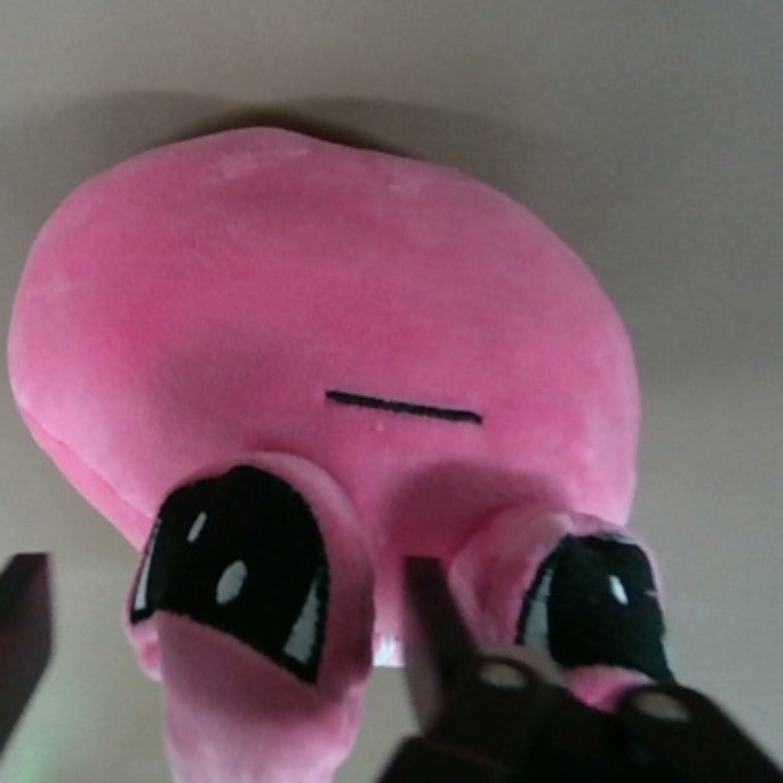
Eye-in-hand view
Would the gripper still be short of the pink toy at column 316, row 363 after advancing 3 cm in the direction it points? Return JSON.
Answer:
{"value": false}
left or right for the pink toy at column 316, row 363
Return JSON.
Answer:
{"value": "right"}
